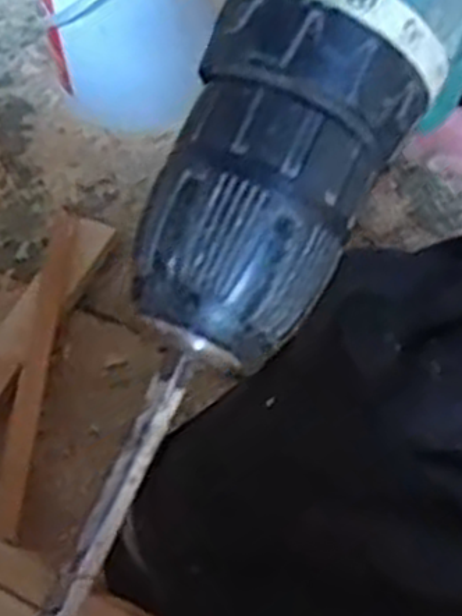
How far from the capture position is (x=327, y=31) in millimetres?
190

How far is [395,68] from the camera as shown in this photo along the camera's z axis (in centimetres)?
19.3

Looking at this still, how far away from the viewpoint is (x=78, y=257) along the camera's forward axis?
98.9 centimetres

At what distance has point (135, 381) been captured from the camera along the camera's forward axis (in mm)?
914

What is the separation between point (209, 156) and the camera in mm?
191

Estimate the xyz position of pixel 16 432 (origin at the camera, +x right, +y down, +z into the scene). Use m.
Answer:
(-0.174, 0.101, 0.874)

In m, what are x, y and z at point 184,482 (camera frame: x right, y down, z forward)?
(-0.028, 0.105, 0.643)

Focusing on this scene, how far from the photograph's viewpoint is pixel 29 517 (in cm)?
81.0

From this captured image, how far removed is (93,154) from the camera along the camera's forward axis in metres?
1.12

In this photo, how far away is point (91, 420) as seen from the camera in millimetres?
880

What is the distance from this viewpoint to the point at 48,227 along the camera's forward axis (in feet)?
3.43
